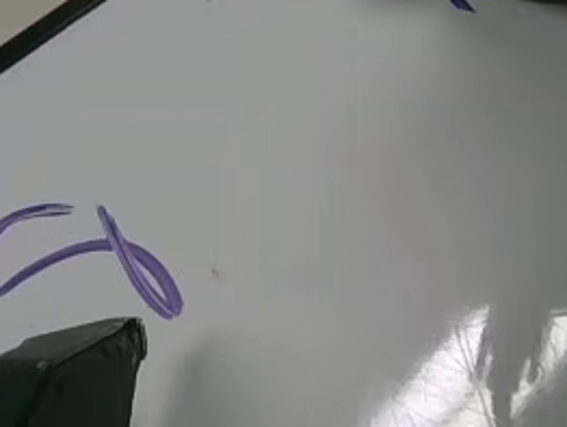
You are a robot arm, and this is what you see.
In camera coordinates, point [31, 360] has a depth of 8.0 cm.
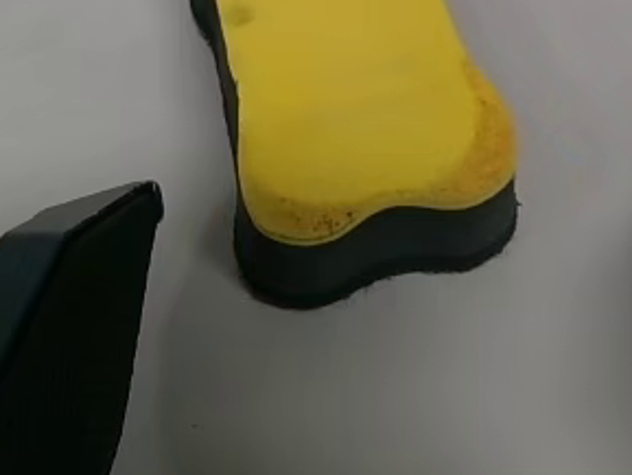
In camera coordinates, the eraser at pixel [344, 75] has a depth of 10.5 cm.
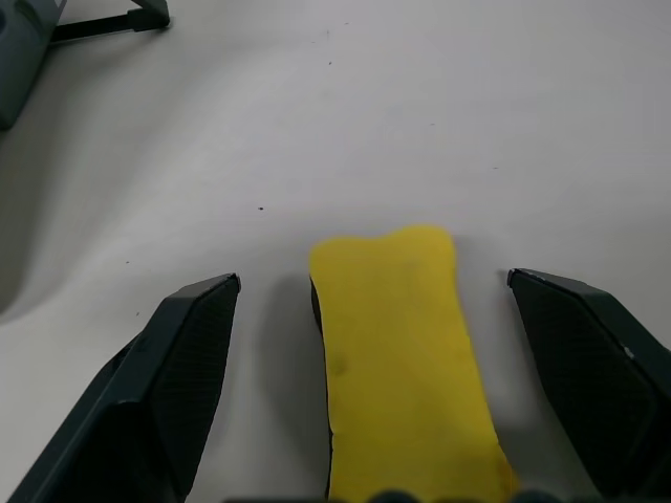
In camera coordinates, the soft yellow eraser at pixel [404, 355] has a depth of 8.6 cm.
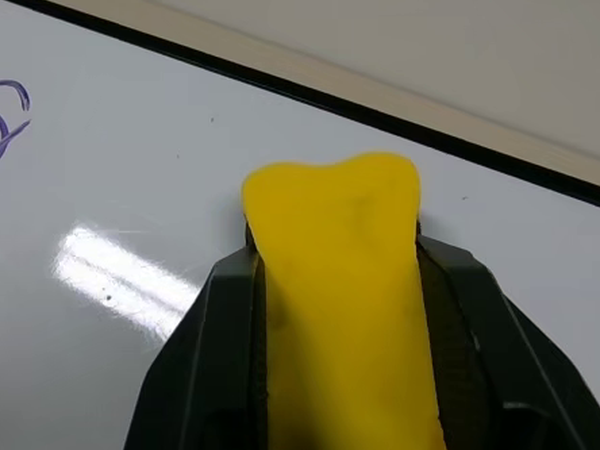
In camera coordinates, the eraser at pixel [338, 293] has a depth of 9.1 cm.
